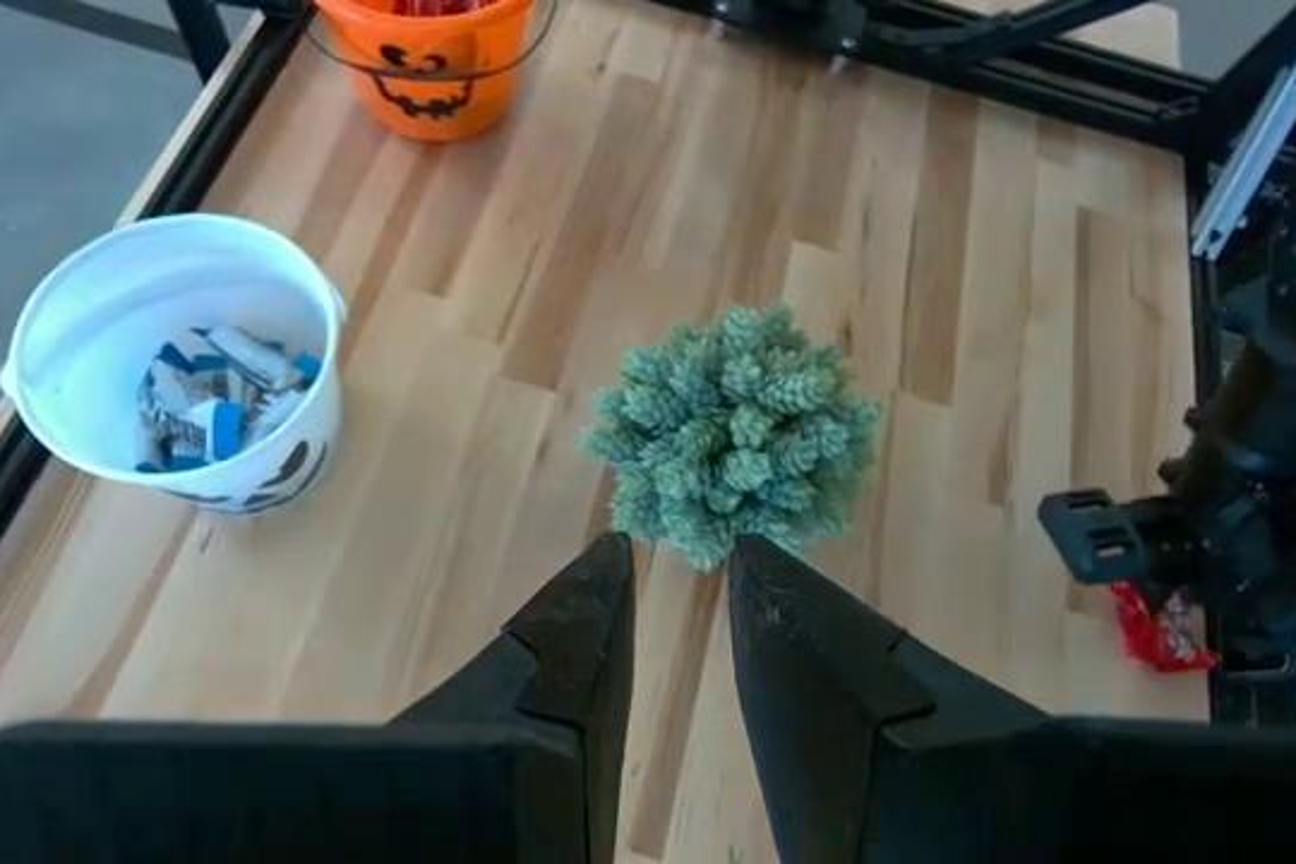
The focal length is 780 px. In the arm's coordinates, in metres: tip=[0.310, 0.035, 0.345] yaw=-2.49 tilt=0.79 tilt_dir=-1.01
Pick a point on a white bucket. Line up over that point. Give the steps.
White bucket: pixel (176, 274)
Spot straight below the gripper: (578, 743)
Gap right in the picture ≈ -0.229 m
Gap up in the picture ≈ 0.231 m
Picture right, in the arm's axes = (cos(yaw), sin(yaw)) = (cos(-2.49), sin(-2.49)) = (-0.795, -0.606)
Picture up, in the arm's axes = (-sin(yaw), cos(yaw)) = (0.606, -0.795)
Move = gap right · picture right + gap up · picture up = -0.229 · (-0.795, -0.606) + 0.231 · (0.606, -0.795) = (0.322, -0.045) m
Target = tip + move = (0.310, 0.035) + (0.322, -0.045) = (0.632, -0.010) m
Length of the move = √(0.322² + (-0.045)²) = 0.325 m
Already lined up (within 0.02 m)? 0.325 ≥ 0.02, so no
